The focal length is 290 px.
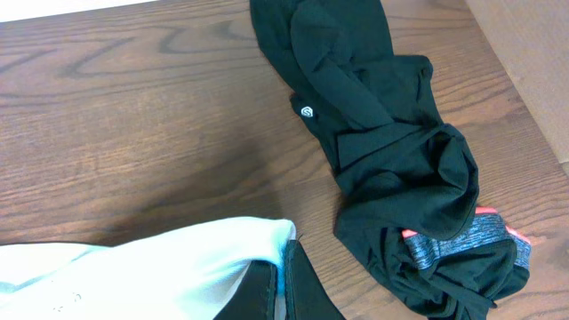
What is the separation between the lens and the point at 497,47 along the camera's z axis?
1.650ft

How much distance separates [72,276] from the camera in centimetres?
32.1

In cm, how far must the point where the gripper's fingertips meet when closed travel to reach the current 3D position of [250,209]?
29.1

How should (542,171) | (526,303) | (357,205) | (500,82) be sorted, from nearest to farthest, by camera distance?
(357,205) < (526,303) < (542,171) < (500,82)

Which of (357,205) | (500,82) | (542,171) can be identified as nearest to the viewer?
(357,205)

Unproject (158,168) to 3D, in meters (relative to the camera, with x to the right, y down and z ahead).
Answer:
(-0.164, 0.013, 0.384)

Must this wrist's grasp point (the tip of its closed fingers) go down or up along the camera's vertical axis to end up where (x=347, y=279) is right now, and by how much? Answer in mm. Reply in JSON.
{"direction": "down", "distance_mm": 120}

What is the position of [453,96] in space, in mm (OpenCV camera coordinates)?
(282, -102, 469)

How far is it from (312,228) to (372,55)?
0.947ft

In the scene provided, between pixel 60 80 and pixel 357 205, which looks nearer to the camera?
pixel 357 205

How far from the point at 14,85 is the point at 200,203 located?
309mm

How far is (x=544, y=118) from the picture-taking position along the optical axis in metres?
0.461

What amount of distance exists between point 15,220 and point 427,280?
0.492 meters

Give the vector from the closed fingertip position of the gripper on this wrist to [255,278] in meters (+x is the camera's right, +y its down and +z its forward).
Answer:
(-0.006, -0.006, -0.027)

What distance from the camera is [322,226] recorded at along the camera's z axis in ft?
1.263

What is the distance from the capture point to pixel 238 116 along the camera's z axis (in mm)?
419

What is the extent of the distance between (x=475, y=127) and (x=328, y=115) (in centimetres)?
24.8

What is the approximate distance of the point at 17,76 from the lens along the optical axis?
1.312 feet

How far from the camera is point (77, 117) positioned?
1.287 feet

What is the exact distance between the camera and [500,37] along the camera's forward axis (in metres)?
0.496

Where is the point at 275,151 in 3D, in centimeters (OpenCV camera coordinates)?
(-0.9, -1.0, 40.9)

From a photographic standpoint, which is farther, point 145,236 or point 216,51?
point 216,51

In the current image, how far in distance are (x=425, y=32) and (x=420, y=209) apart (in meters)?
0.347

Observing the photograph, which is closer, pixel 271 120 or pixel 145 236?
pixel 145 236

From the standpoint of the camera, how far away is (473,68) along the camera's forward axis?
1.611 ft

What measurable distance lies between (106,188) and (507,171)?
0.578 meters

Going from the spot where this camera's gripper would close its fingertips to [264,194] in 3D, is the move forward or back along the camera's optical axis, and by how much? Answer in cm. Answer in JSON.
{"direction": "forward", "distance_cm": 29.4}
